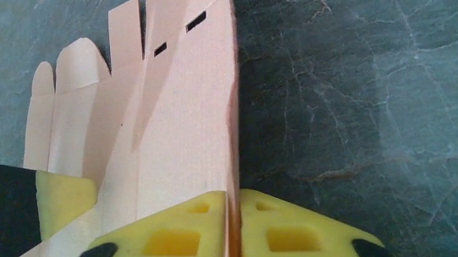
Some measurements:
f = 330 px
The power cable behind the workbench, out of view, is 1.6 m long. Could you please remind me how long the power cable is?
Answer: It is 1.6 m long.
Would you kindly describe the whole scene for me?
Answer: A pale pinkish-beige piece of cardboard with flaps and folds lies on a dark grey-green surface with light veins, like stone. Yellow gripper fingers at the bottom of the view are on either side of its edge. Part of another yellow and black object shows at the lower left.
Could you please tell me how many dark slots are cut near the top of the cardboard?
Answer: There are two dark slots near the top of the cardboard.
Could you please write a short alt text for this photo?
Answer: Yellow gripper fingers close on the edge of a flattened piece of pale cardboard lying on a dark, veined surface.
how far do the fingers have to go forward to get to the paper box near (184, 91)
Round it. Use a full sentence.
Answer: Moving straight along its axis, the tool tip reaches the level of the paper box near (184, 91) after 8 cm.
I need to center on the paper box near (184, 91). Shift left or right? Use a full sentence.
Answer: In the photo, the paper box near (184, 91) is found to the left of the gripper.
